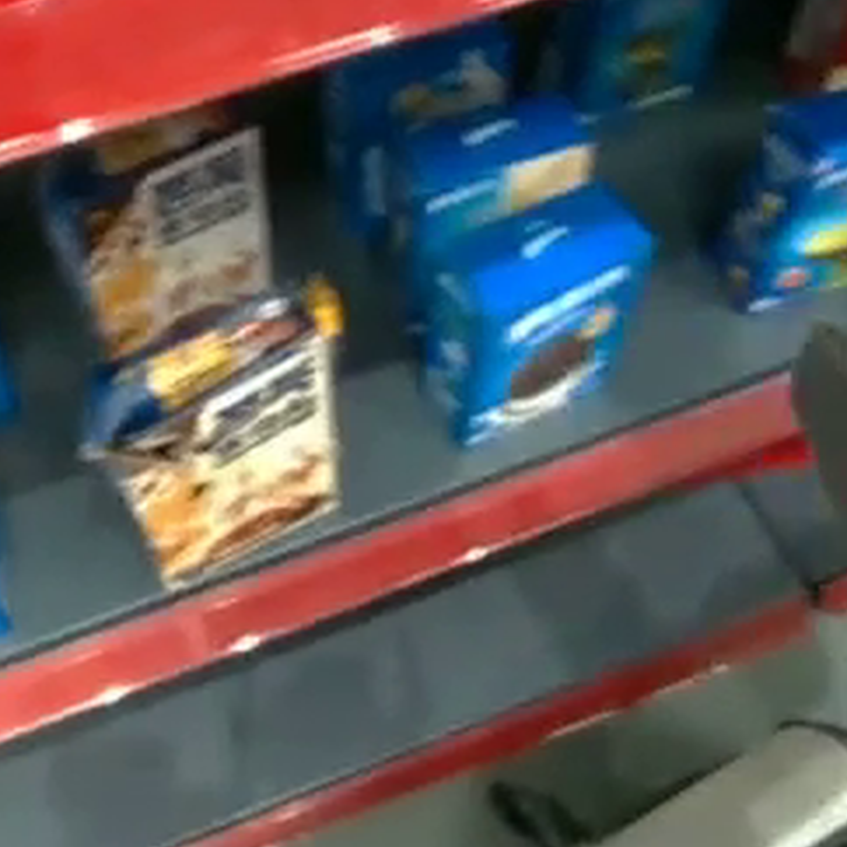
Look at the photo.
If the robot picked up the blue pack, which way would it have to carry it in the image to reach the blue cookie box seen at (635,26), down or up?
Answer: up
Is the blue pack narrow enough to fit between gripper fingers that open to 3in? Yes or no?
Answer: no
